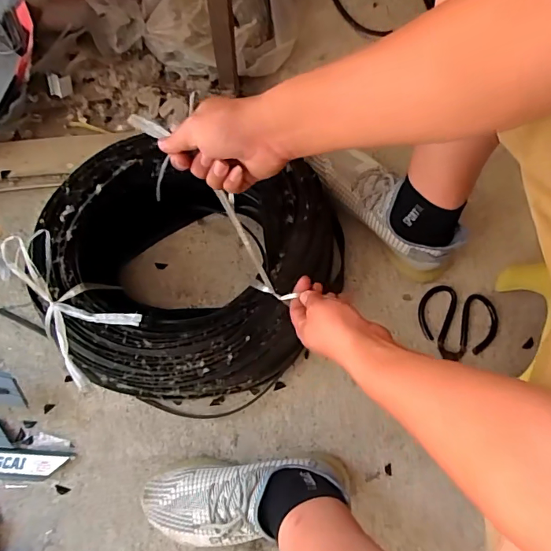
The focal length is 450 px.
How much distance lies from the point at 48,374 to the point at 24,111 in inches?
17.99

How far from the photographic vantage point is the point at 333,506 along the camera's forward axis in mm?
501

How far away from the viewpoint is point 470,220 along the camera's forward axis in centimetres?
77.3

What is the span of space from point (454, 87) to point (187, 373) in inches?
17.55

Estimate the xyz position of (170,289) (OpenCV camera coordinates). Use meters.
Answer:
(-0.171, 0.022, 0.733)

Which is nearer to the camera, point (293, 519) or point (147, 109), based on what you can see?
point (293, 519)

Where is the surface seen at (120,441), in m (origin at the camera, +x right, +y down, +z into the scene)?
(-0.231, 0.248, 0.675)

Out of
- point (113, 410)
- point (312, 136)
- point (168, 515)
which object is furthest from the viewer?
point (113, 410)

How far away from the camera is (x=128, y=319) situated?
55.0cm

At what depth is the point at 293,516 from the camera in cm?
49.4

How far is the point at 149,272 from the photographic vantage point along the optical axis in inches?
28.92

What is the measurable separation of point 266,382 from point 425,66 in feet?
1.589

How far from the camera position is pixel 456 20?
321mm

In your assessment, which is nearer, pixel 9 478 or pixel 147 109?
pixel 9 478

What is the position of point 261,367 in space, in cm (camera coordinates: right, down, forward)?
(-2.0, 13.3, 64.9)

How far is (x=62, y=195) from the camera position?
0.611m

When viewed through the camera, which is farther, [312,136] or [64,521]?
[64,521]

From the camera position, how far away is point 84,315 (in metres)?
0.560

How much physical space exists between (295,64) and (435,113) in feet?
1.866

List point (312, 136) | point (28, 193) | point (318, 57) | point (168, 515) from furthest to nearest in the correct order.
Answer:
point (318, 57) → point (28, 193) → point (168, 515) → point (312, 136)

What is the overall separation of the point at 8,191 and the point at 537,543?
83.8 centimetres

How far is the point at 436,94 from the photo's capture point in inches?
13.11

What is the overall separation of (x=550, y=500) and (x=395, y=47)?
0.323m
